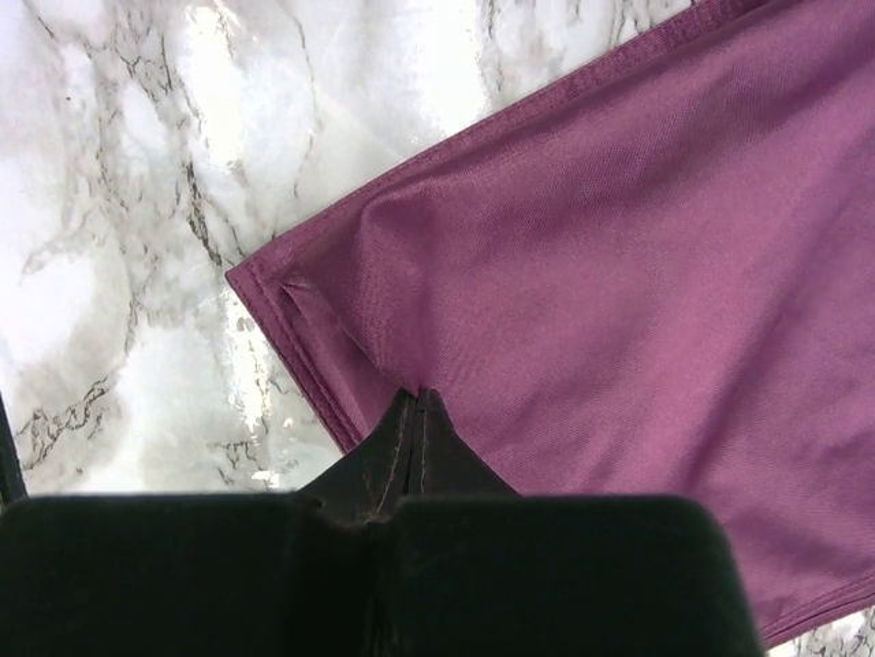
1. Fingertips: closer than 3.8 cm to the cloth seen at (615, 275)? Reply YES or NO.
NO.
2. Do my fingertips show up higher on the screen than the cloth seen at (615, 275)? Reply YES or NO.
NO.
